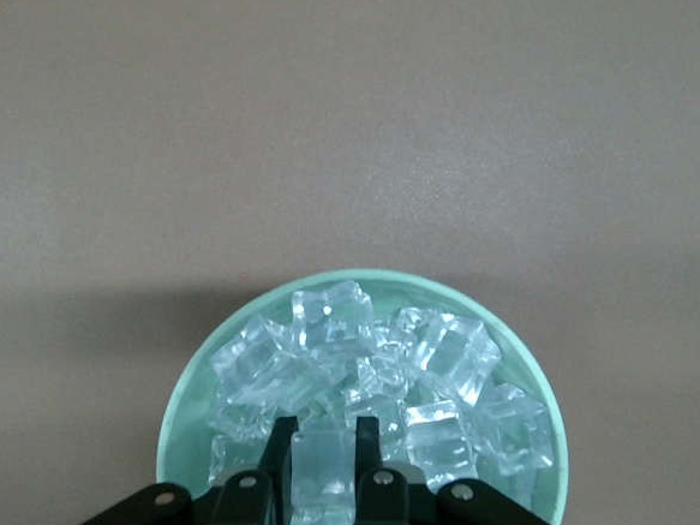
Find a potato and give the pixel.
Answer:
No potato in view, so I can't say.
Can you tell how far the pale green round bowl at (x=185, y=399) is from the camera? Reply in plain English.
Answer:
5.9 in, roughly.
